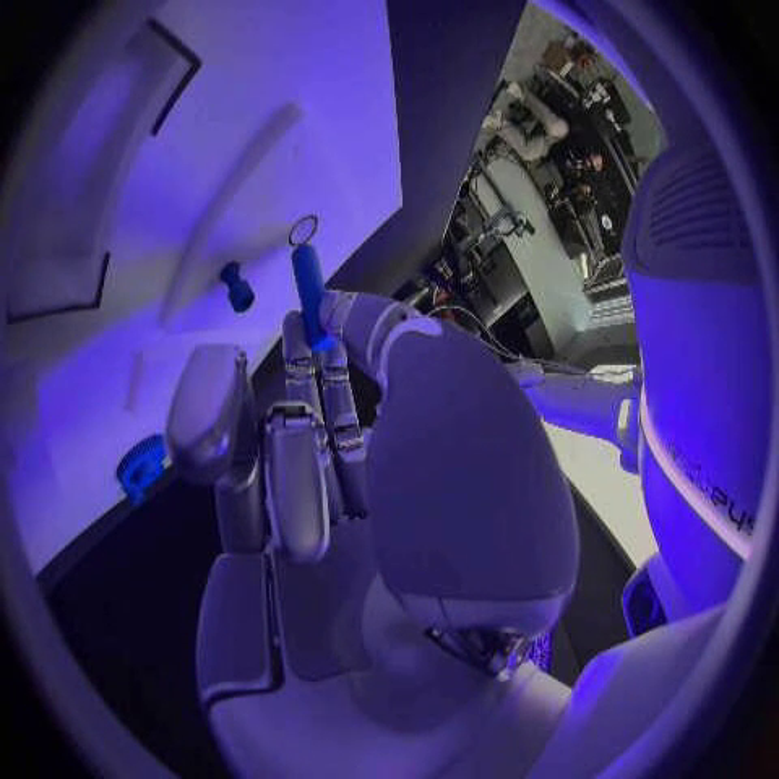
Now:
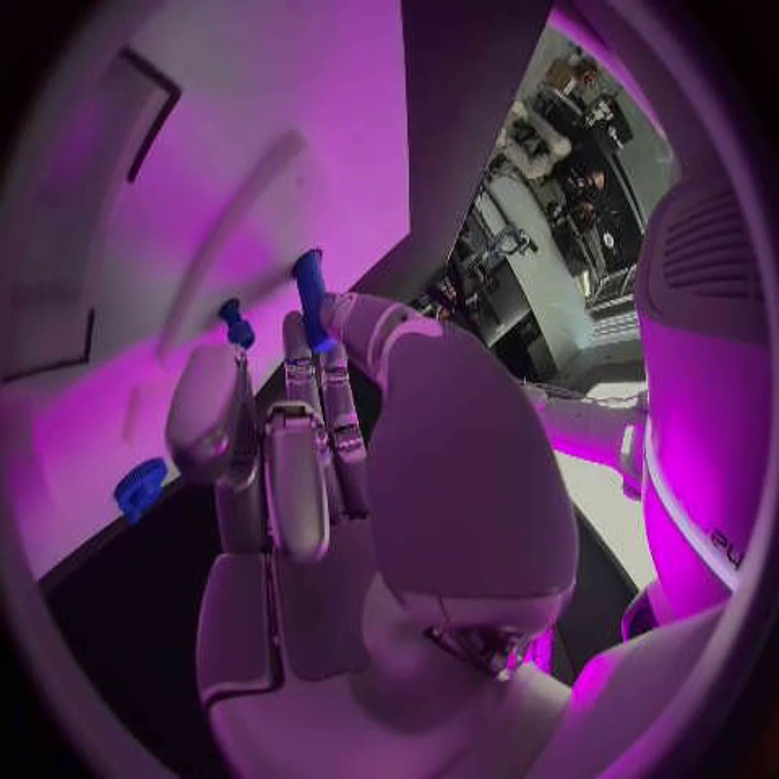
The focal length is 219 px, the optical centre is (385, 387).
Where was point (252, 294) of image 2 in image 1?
[251, 258]
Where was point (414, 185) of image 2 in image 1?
[405, 158]
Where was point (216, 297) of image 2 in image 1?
[218, 261]
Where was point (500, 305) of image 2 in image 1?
[497, 286]
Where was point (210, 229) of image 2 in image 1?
[215, 192]
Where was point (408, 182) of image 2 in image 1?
[399, 155]
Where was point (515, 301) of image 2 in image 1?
[512, 282]
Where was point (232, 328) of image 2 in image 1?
[232, 288]
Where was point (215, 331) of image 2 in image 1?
[216, 294]
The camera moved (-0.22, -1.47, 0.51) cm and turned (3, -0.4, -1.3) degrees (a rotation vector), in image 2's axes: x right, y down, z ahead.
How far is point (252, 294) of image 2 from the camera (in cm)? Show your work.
Match in image 1: (251, 258)
Lens distortion: too large to triangulate
Depth by eye ~ 10.5 cm
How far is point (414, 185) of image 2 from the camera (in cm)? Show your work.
Match in image 1: (405, 158)
Lens distortion: too large to triangulate
Depth by eye ~ 14.2 cm
